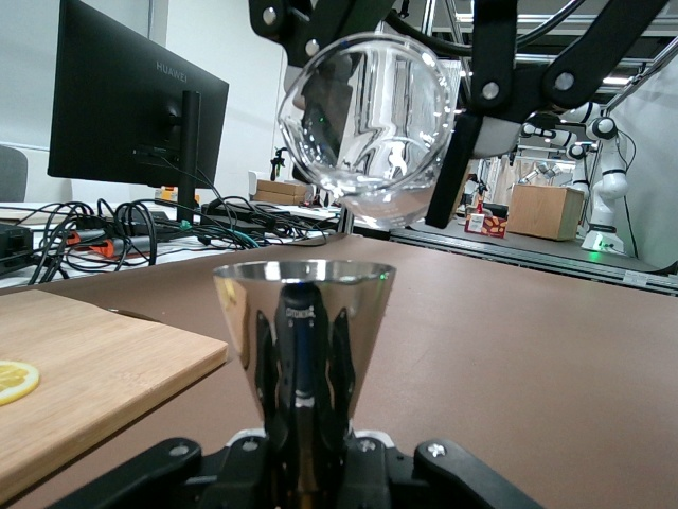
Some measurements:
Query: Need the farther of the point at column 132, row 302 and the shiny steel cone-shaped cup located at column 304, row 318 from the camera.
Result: point at column 132, row 302
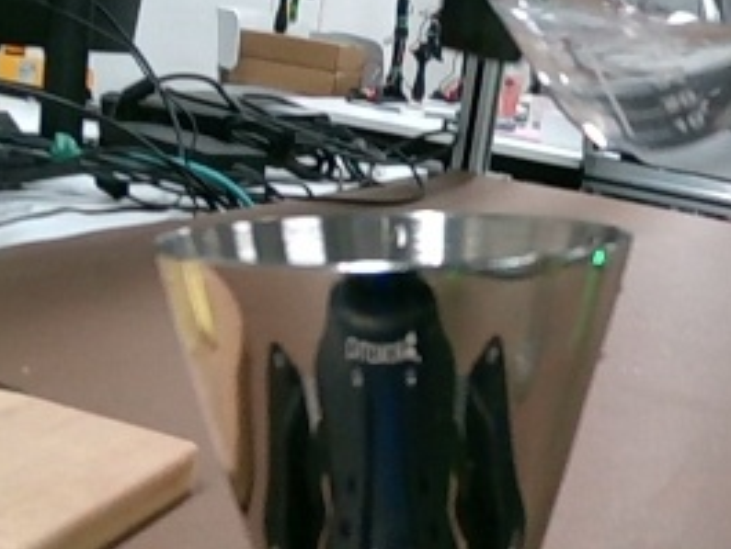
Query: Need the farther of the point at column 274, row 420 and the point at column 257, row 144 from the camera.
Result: point at column 257, row 144
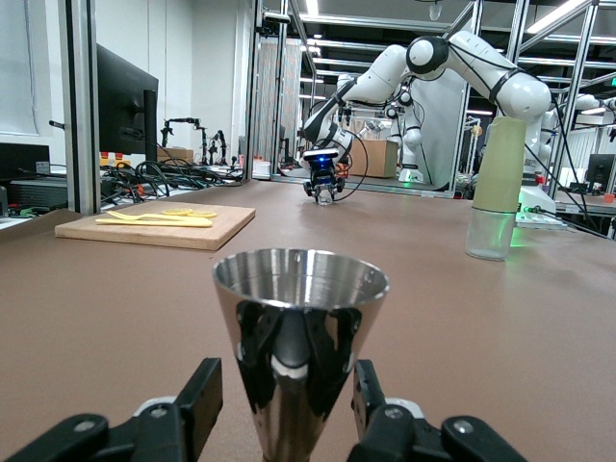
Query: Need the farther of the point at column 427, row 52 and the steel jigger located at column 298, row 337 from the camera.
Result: point at column 427, row 52
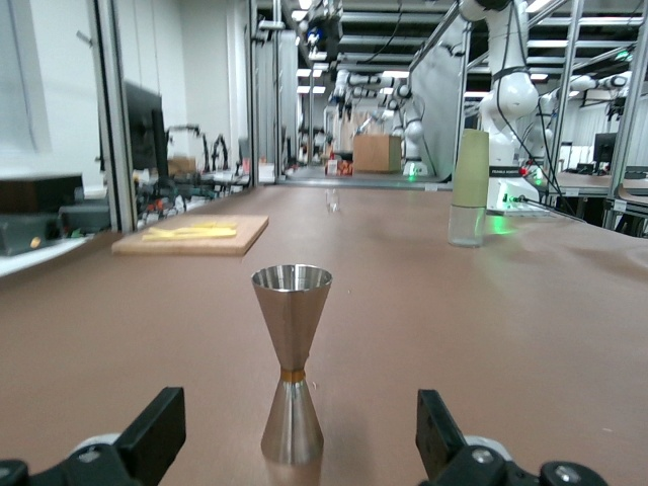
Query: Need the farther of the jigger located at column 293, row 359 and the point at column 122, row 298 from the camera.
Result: point at column 122, row 298
